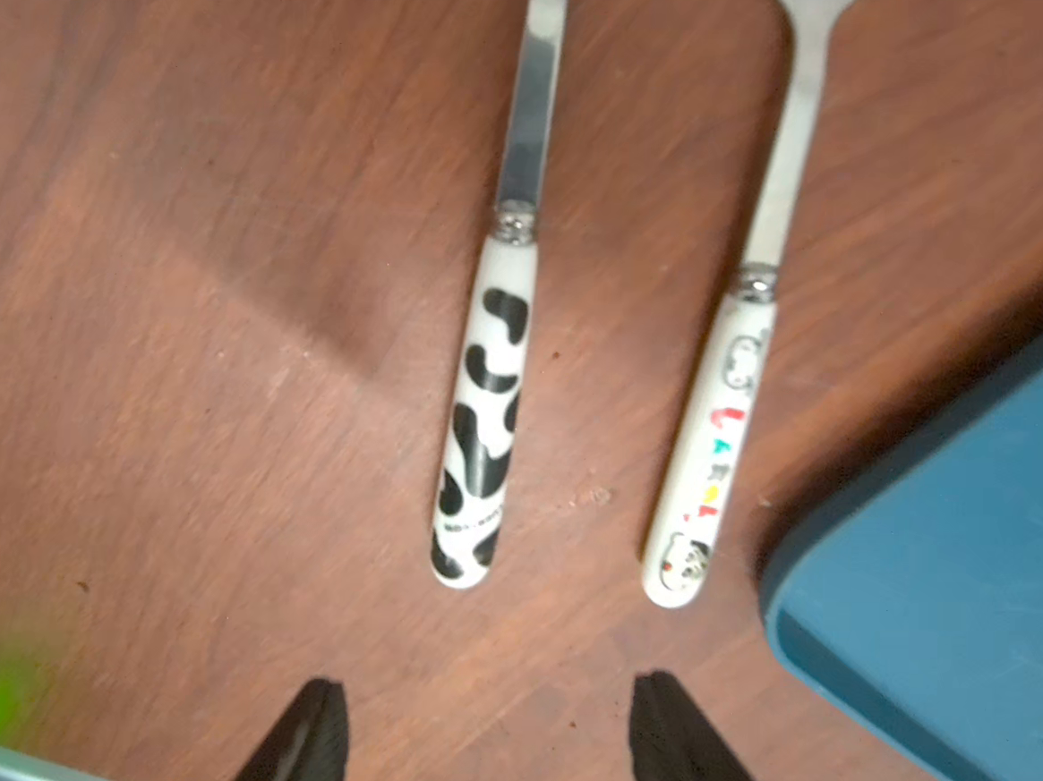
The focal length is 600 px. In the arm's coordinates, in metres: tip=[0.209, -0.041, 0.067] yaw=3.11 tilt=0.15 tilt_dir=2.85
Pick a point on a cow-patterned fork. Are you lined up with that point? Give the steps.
Cow-patterned fork: pixel (485, 412)
Where the gripper would land: (472, 494)
Offset right in the image: about 0.003 m
Offset up in the image: about 0.020 m
Image right, in the arm's axes = (cos(yaw), sin(yaw)) = (cos(3.11), sin(3.11)) = (-1.000, 0.032)
Image up, in the arm's axes = (-sin(yaw), cos(yaw)) = (-0.032, -1.000)
Move = offset right * image right + offset up * image up = 0.003 * (-1.000, 0.032) + 0.020 * (-0.032, -1.000) = (-0.004, -0.020) m
Target = tip + move = (0.209, -0.041) + (-0.004, -0.020) = (0.205, -0.061) m
Distance to move = sqrt((-0.004)^2 + (-0.020)^2) = 0.02040 m
Lined up (within 0.02 m)? 0.02040 >= 0.02, so no
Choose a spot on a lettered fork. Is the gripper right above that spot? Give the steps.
Lettered fork: pixel (717, 433)
Where the gripper would land: (472, 494)
Offset right in the image: about 0.053 m
Offset up in the image: about 0.011 m
Image right, in the arm's axes = (cos(yaw), sin(yaw)) = (cos(3.11), sin(3.11)) = (-1.000, 0.032)
Image up, in the arm's axes = (-sin(yaw), cos(yaw)) = (-0.032, -1.000)
Move = offset right * image right + offset up * image up = 0.053 * (-1.000, 0.032) + 0.011 * (-0.032, -1.000) = (-0.053, -0.009) m
Target = tip + move = (0.209, -0.041) + (-0.053, -0.009) = (0.156, -0.050) m
Distance to move = sqrt((-0.053)^2 + (-0.009)^2) = 0.054 m
Lined up (within 0.02 m)? 0.054 >= 0.02, so no
